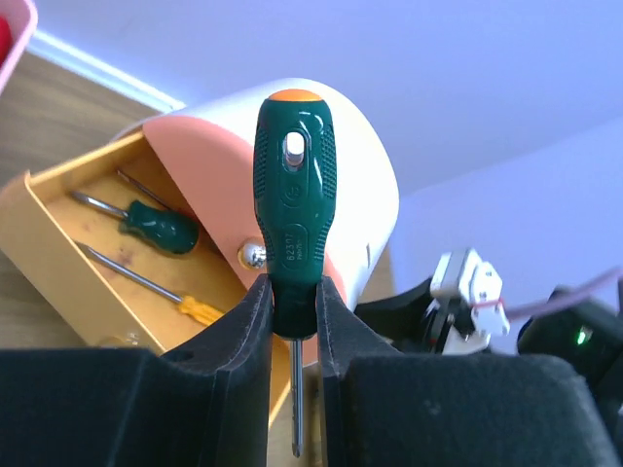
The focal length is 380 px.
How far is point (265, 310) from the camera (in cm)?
10.8
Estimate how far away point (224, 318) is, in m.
0.10
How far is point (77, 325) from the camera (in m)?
0.25
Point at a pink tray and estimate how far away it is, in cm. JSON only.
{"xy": [20, 17], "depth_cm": 31.1}
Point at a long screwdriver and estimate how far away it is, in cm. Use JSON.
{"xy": [169, 231], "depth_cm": 30.7}
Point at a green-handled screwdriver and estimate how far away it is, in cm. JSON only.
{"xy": [295, 167], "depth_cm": 11.3}
